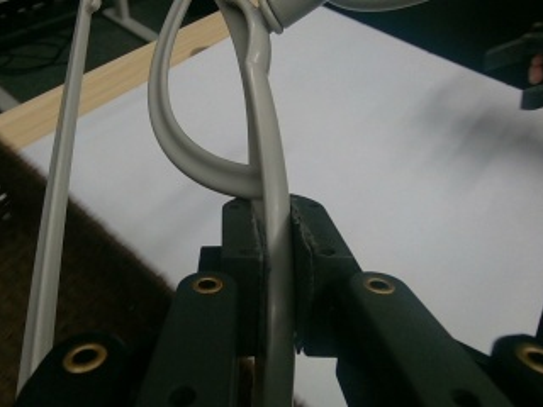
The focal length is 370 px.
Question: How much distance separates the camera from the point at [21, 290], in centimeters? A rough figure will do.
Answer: 28cm.

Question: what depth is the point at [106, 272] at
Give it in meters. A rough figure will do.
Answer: 0.27m.

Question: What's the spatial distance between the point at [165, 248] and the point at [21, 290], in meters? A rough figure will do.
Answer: 0.12m.

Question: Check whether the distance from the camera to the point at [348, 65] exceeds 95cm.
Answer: No.

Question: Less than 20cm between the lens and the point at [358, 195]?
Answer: No.

